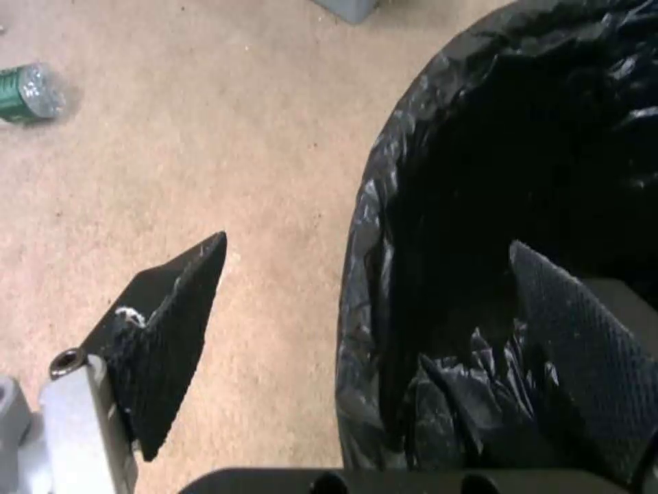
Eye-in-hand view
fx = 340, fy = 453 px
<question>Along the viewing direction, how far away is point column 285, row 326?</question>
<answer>35.9 cm.</answer>
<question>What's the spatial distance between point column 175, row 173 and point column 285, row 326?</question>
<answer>22.8 cm.</answer>
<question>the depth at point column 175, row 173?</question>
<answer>44.8 cm.</answer>
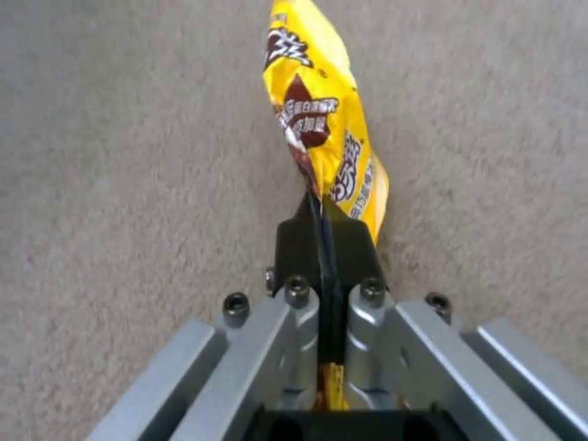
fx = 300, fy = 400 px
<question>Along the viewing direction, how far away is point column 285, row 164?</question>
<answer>17.2 cm.</answer>
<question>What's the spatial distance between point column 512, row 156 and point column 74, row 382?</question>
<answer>24.5 cm.</answer>
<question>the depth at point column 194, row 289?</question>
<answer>15.1 cm.</answer>
